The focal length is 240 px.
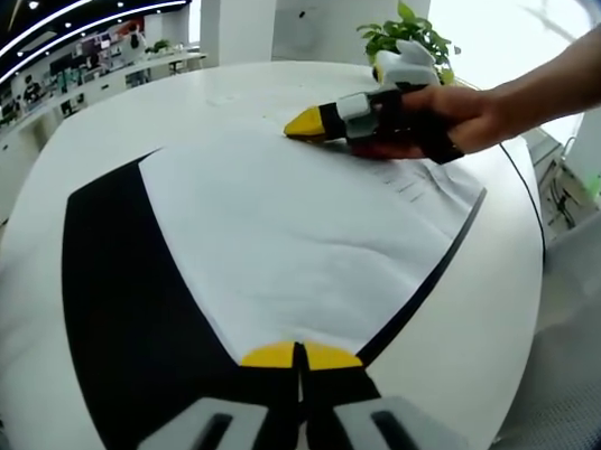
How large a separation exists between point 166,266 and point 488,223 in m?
0.334

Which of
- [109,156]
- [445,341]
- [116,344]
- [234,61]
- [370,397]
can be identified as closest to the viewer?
[370,397]

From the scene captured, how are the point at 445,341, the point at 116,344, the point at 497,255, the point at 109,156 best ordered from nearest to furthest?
the point at 116,344
the point at 445,341
the point at 497,255
the point at 109,156

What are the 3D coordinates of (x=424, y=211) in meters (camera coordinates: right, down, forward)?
(0.118, -0.014, 0.203)

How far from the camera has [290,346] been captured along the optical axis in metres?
0.097

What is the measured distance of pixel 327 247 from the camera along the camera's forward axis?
16.6cm

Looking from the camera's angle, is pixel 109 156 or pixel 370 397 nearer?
pixel 370 397

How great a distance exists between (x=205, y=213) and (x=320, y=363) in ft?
0.479

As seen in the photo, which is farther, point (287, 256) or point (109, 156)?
point (109, 156)

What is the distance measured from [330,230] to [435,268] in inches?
3.67

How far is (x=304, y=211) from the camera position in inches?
7.48

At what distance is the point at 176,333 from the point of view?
115 millimetres

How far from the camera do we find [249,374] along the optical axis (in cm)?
7.6

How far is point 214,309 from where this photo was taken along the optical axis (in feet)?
0.420

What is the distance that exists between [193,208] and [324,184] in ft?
0.392

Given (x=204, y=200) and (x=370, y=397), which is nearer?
(x=370, y=397)

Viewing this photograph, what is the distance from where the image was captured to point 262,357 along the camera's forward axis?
0.089m

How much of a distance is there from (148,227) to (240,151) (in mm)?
133

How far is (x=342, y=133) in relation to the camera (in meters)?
0.233

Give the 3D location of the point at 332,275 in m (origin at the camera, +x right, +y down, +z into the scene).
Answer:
(0.021, 0.033, 0.151)

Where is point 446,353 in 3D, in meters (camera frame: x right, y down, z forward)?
(0.099, 0.085, 0.119)

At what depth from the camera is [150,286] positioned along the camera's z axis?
13.3cm

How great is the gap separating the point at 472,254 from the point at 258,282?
198 mm
